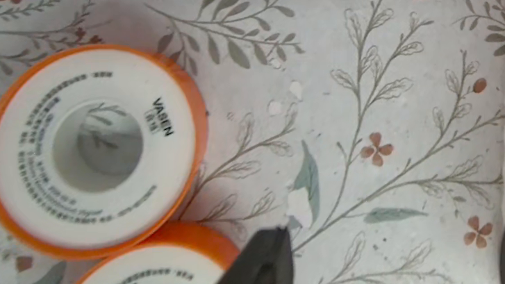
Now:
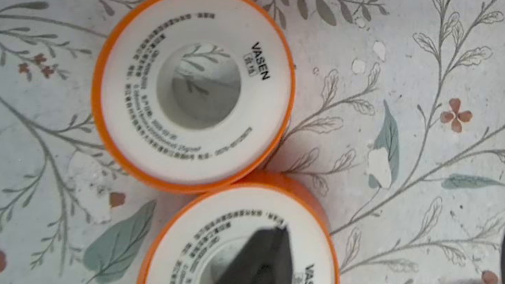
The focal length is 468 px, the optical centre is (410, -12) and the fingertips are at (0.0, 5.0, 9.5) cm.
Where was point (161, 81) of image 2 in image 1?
[59, 143]
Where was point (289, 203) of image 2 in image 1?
[198, 258]
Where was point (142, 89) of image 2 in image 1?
[37, 156]
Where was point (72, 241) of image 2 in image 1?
out of view
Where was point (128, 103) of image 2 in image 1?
[22, 171]
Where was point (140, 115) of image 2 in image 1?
[36, 183]
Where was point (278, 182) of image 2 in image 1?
[189, 237]
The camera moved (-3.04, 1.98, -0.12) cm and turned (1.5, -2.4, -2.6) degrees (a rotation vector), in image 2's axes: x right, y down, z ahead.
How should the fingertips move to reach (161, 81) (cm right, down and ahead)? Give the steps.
Same point in image 1: (59, 143)
Lens distortion: small
Without the rotation = (59, 143) rotated by (-1.5, 2.4, 2.6) degrees = (79, 136)
Shift in x = 79 - 161 = -82 px
Pixels from centre = 79 - 410 = -331 px
Depth = (focal length * move right - pixels from centre * move ahead) / shift = (468 * (-3.04) - (-331) * (-0.12)) / (-82) = (-1422.72 - 39.72) / (-82) = -1462.44 / (-82) = 17.8 cm
Right of the camera ~ -9.4 cm
Down from the camera ~ 3.3 cm
Offset = (right, down, depth) - fingertips = (-9.4, 3.3, 17.8) - (0.0, 5.0, 9.5) = (-9.4, -1.7, 8.3) cm
If I closed now, would that point be between the fingertips? no
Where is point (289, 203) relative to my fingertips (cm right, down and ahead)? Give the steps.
Same point in image 1: (198, 258)
Lens distortion: small
Without the rotation = (198, 258) rotated by (-1.5, 2.4, 2.6) degrees = (206, 260)
Shift in x = 206 - 289 = -83 px
Pixels from centre = 206 - 410 = -204 px
Depth = (focal length * move right - pixels from centre * move ahead) / shift = (468 * (-3.04) - (-204) * (-0.12)) / (-83) = (-1422.72 - 24.48) / (-83) = -1447.2 / (-83) = 17.4 cm
Right of the camera ~ -4.5 cm
Down from the camera ~ 7.4 cm
Offset = (right, down, depth) - fingertips = (-4.5, 7.4, 17.4) - (0.0, 5.0, 9.5) = (-4.5, 2.4, 7.9) cm
If I closed now, would that point be between the fingertips? no
